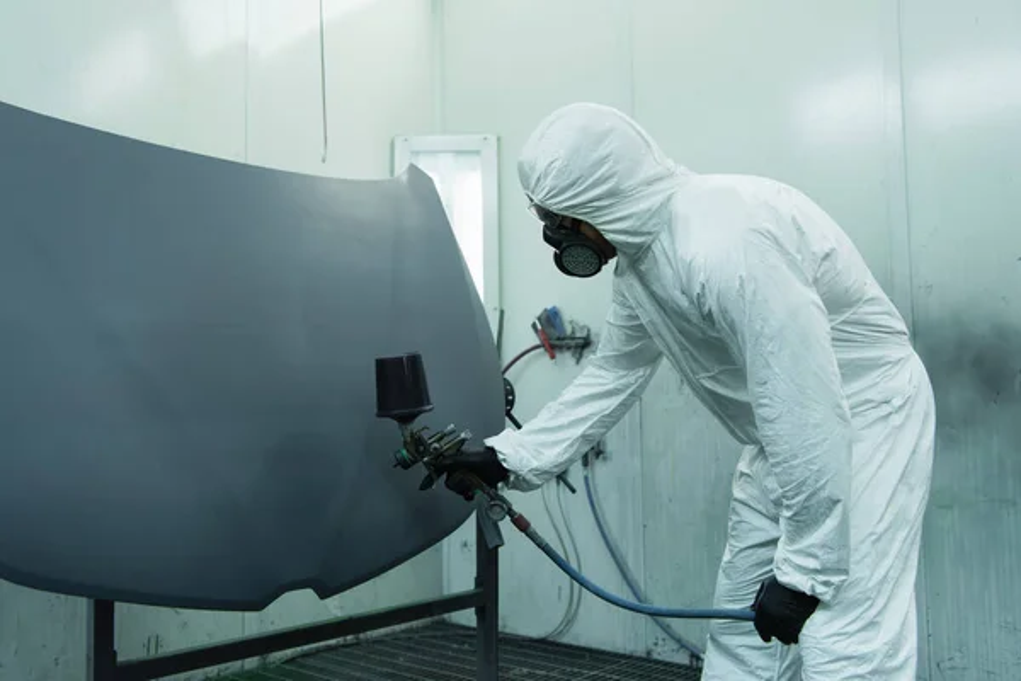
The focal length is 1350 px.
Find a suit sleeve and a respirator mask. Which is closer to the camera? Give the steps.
Suit sleeve: pixel (792, 406), depth ≈ 194.6 cm
Respirator mask: pixel (569, 244), depth ≈ 219.4 cm
Compare the depths: 194.6 < 219.4
Answer: suit sleeve
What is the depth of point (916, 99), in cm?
276.9
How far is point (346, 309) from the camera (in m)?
2.381
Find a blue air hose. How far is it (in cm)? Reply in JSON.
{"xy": [606, 593], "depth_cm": 219.0}
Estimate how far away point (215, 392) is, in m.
2.144
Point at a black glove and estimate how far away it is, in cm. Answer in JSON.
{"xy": [472, 470], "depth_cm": 229.6}
